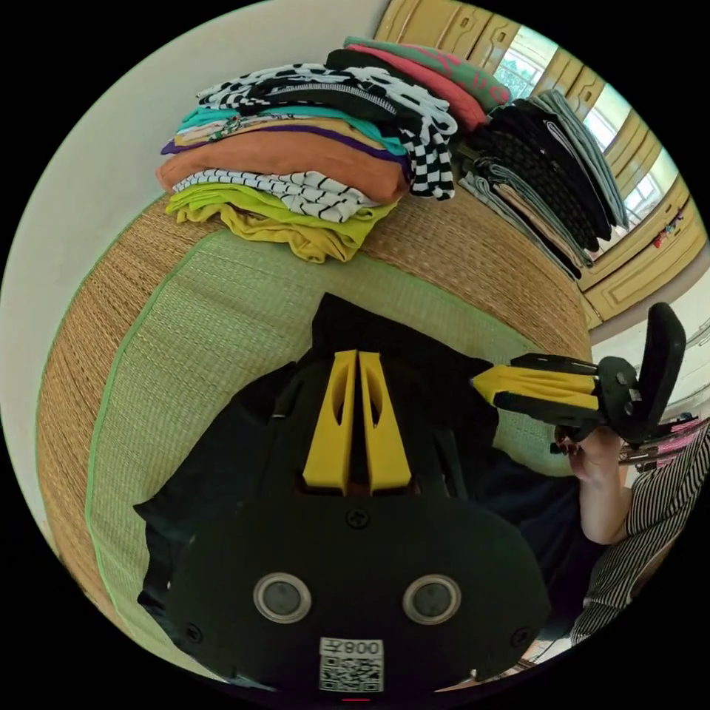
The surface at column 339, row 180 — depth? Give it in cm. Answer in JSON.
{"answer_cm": 14.7}
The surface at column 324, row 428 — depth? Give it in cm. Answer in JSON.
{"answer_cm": 7.8}
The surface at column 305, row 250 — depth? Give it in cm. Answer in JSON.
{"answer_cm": 19.5}
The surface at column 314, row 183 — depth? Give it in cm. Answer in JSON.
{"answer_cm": 15.2}
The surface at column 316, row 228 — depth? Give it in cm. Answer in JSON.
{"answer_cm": 18.3}
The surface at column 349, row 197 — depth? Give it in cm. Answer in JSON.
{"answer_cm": 16.0}
